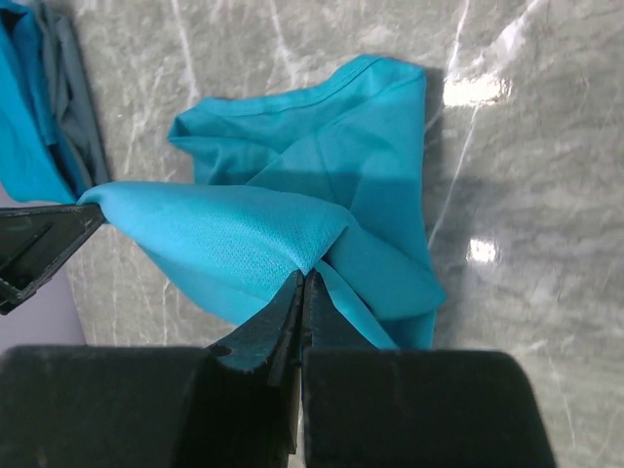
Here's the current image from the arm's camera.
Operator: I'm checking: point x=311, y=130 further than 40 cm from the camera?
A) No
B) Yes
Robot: A) No
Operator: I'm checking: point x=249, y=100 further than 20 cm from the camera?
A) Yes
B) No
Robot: A) Yes
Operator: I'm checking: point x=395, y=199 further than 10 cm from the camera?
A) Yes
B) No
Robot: A) Yes
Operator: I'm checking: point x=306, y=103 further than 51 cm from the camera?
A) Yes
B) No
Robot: B) No
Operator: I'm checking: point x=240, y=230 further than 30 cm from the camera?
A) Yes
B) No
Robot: B) No
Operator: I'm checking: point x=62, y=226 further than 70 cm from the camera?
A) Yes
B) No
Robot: B) No
